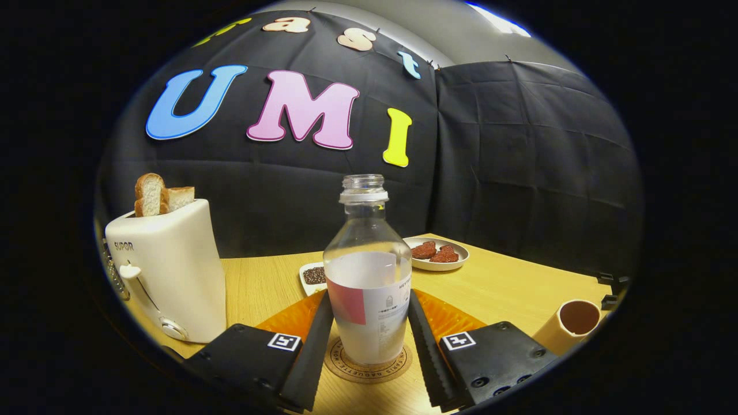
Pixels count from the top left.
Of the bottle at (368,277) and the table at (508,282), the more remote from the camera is the table.
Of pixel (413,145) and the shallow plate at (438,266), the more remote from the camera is pixel (413,145).
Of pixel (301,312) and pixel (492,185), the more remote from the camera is pixel (492,185).
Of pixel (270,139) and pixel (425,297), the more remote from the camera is pixel (270,139).
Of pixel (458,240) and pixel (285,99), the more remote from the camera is pixel (458,240).
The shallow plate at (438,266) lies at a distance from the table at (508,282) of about 0.185 m.
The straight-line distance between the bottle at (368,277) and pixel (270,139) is 0.515 m.
